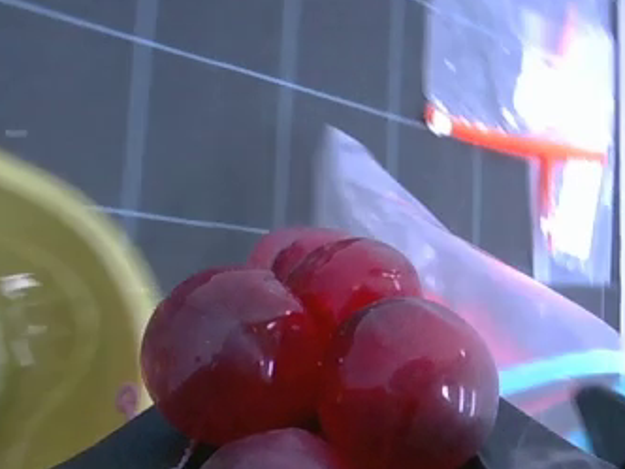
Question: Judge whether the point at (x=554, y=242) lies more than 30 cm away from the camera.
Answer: yes

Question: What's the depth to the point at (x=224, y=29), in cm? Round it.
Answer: about 50 cm

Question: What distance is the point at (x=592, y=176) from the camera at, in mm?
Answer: about 757 mm

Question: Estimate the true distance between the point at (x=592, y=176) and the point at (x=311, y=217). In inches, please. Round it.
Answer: about 15 in

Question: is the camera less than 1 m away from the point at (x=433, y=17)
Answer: yes

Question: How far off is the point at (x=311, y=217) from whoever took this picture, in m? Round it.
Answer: about 0.53 m

